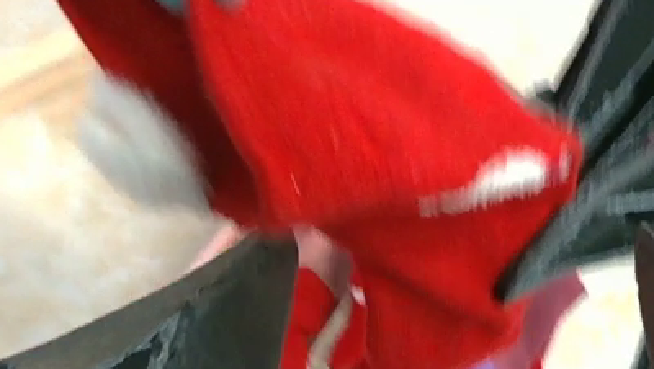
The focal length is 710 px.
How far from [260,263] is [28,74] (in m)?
0.391

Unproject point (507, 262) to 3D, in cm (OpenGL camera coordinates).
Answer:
(4.6, -2.0, -17.5)

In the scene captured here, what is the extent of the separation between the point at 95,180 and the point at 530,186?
0.379 m

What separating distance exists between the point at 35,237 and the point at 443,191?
374 millimetres

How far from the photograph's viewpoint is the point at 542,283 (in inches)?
7.14

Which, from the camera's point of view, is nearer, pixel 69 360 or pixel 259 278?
pixel 69 360

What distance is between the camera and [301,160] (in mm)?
127

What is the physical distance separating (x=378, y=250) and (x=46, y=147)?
1.238 ft

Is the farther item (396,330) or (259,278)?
(396,330)

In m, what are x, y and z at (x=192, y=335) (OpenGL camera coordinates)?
(-0.017, -0.020, -0.098)

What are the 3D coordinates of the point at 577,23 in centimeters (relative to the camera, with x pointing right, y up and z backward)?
(27.4, 17.7, -73.5)

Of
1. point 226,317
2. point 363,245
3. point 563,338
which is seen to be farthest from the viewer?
point 563,338

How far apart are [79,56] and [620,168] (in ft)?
1.368

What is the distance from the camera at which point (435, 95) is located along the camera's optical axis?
138mm

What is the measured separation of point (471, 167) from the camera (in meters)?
0.144

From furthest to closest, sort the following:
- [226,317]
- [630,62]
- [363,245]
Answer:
[630,62] > [363,245] > [226,317]

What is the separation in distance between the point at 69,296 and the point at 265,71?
1.204ft

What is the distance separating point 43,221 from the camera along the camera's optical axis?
1.529 feet

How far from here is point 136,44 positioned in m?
0.122

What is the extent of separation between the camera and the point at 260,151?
123 millimetres

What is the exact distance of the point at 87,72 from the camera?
1.703ft

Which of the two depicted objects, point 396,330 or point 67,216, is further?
point 67,216

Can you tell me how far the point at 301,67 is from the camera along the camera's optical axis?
124 millimetres
